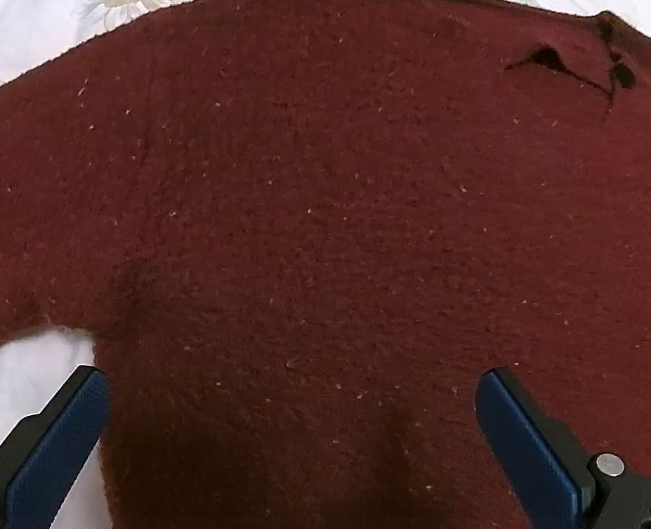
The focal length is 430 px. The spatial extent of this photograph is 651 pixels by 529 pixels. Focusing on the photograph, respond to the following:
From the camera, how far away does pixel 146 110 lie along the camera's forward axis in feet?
0.616

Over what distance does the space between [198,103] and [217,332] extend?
0.359ft

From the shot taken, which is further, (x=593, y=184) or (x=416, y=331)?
(x=593, y=184)

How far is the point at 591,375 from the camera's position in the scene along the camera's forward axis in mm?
169

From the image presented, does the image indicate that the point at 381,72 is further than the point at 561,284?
Yes

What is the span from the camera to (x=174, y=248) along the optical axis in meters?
0.169

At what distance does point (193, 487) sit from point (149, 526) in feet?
0.085

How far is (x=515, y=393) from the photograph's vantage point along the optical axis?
0.098 metres

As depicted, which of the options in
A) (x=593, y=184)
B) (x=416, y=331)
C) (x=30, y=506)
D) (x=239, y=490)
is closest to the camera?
(x=30, y=506)

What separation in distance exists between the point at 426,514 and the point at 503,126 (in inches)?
7.38

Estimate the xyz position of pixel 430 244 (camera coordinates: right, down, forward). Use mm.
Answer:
(45, -8, 182)

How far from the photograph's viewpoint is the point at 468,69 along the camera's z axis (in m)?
0.216

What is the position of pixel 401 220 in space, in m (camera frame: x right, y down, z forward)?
(0.033, -0.018, 0.184)

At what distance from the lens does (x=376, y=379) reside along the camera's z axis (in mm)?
163

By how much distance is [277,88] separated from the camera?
198mm

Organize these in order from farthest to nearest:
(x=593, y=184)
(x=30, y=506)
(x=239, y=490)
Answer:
(x=593, y=184) → (x=239, y=490) → (x=30, y=506)

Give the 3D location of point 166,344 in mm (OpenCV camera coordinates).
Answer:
(-61, 32, 160)

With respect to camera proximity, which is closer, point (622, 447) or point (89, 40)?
point (622, 447)

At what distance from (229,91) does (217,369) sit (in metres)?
0.130

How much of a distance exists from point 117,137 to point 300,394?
0.467ft

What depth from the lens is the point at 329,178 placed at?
18.7cm

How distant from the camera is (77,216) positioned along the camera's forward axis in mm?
167

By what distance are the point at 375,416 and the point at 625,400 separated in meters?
0.127
